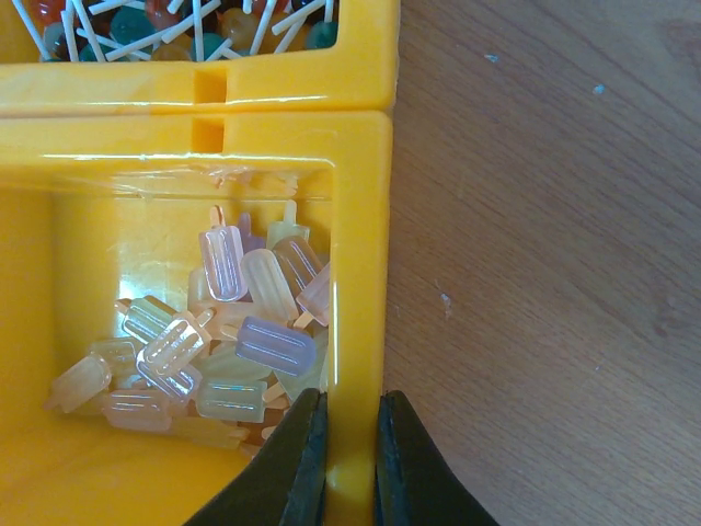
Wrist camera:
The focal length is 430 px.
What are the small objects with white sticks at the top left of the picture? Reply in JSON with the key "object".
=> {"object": "miniature lollipops"}
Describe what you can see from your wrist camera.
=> Two yellow plastic bins sit on a brown wood-grain surface, one holding translucent miniature popsicles and the other holding small round lollipops. My dark gripper fingers are at the bottom of the view, on either side of a bin's rim.
Looking at this photo, what's the depth of point (23, 327)? (Unit: inches)
=> 6.6
Which is the more faraway one, point (617, 247) or point (76, 126)?
=> point (617, 247)
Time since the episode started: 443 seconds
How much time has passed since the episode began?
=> 443 seconds have passed since the episode began.
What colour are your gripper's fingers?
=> Black or dark grey
